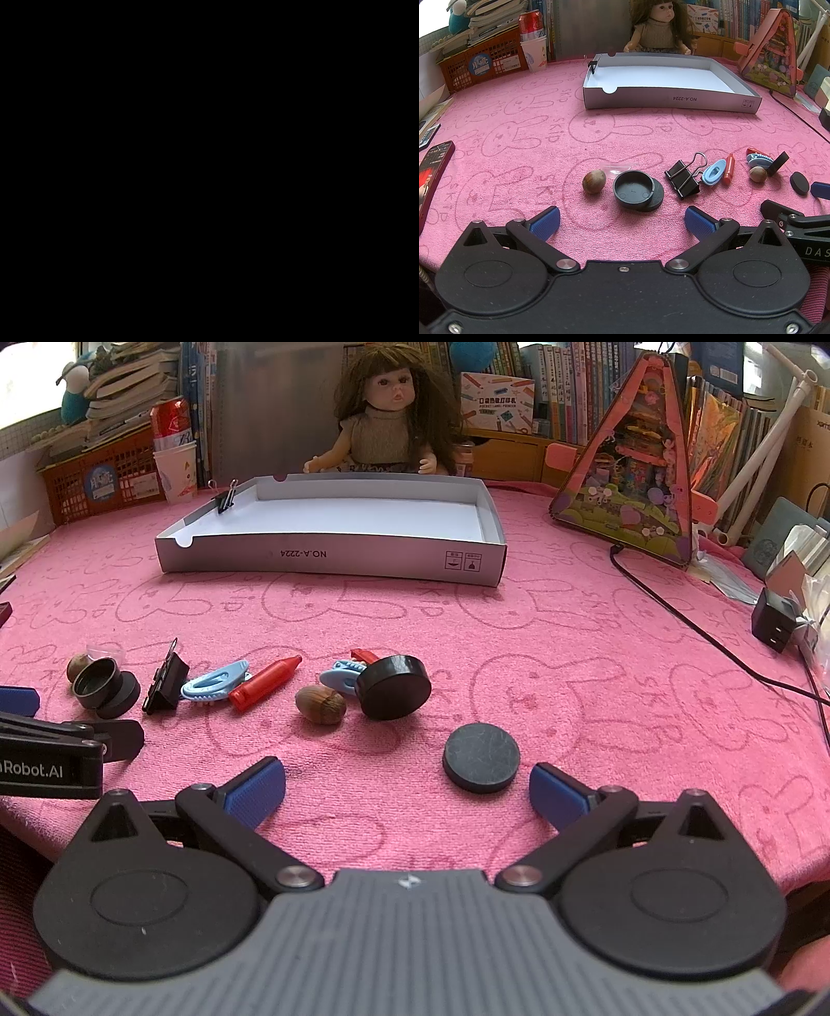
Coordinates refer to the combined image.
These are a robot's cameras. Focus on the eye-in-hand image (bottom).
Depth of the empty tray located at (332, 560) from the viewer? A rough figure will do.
11 inches or so.
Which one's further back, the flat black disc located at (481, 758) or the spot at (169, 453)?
The spot at (169, 453).
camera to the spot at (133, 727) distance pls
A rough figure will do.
6 inches or so.
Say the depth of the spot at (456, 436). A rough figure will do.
19 inches, roughly.
